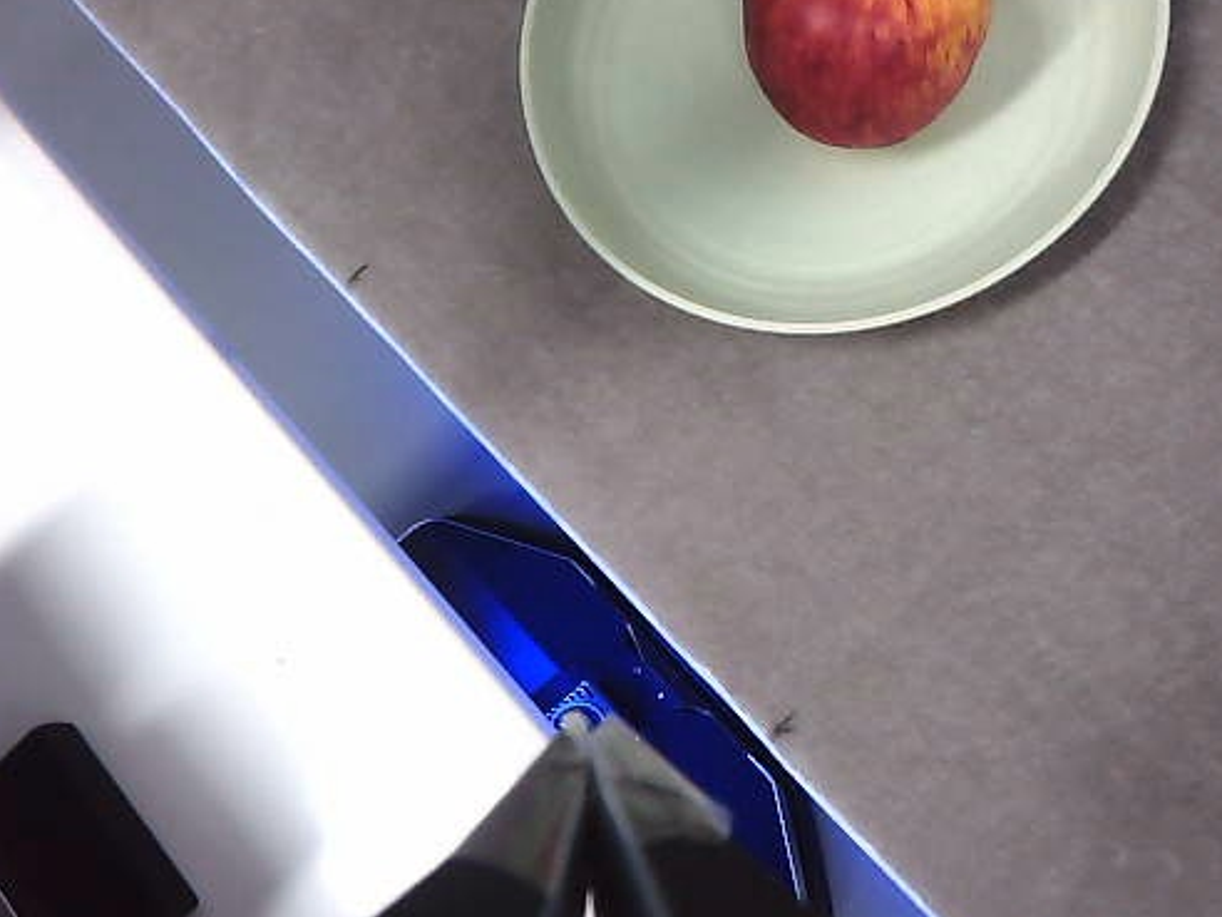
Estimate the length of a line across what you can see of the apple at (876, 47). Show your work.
Actual size ≈ 6.7 cm
Opposite edges: (746, 47), (982, 47)
Size in pixels = 982 - 746 = 236 px
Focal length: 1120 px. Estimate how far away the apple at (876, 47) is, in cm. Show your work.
Depth = focal length * actual size / size in pixels = 1120 * 6.7 / 236 = 31.8 cm
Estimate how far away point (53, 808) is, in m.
0.405
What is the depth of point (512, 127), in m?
0.406
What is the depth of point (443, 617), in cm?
38.8
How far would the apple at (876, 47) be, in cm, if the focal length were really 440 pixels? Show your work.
Depth = focal length * actual size / size in pixels = 440 * 6.7 / 236 = 12.5 cm
